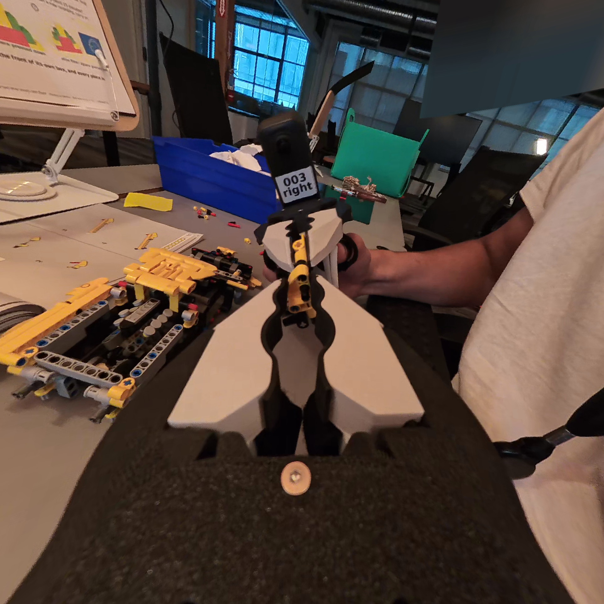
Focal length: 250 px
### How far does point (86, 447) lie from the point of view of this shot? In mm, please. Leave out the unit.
163

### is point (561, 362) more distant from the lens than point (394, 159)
No

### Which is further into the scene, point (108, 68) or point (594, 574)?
point (108, 68)

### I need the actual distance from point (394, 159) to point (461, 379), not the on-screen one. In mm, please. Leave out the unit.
1284

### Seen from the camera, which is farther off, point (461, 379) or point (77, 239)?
point (77, 239)

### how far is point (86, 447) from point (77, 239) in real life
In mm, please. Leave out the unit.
298

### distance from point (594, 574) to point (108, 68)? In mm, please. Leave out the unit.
748

